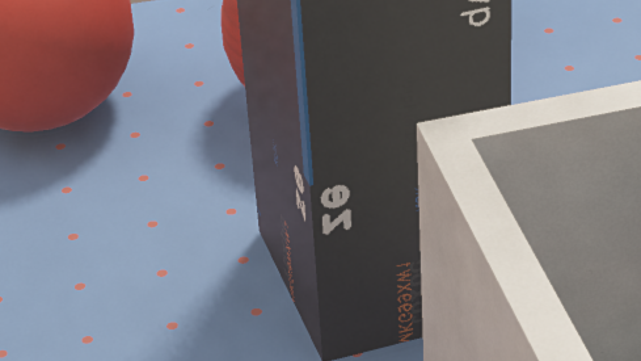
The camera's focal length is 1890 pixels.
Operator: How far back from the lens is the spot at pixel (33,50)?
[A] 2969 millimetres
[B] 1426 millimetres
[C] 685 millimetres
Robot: [C]
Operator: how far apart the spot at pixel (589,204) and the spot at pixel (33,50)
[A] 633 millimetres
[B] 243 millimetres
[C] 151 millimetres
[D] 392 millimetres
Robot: [B]
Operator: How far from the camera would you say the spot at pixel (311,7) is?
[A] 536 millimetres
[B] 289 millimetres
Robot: [A]
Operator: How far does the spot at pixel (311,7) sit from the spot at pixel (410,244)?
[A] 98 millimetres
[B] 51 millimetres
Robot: [A]
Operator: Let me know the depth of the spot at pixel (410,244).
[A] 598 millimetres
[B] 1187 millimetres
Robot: [A]
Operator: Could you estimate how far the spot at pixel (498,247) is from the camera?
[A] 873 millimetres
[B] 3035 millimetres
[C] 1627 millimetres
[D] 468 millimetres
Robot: [D]
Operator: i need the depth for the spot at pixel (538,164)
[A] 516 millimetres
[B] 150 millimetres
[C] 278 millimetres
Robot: [A]
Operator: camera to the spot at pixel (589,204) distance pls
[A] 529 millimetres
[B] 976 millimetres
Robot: [A]
